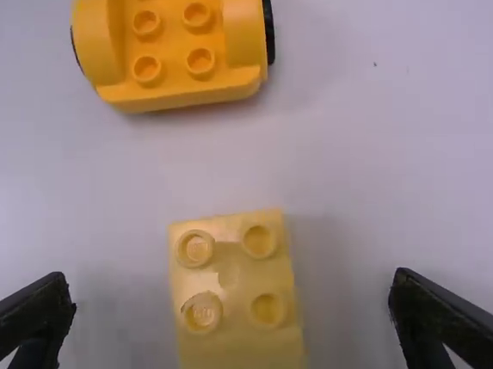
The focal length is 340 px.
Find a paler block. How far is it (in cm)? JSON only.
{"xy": [231, 276], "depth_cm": 8.5}
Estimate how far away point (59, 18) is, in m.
0.136
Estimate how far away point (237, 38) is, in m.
0.094
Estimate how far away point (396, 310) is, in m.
0.091
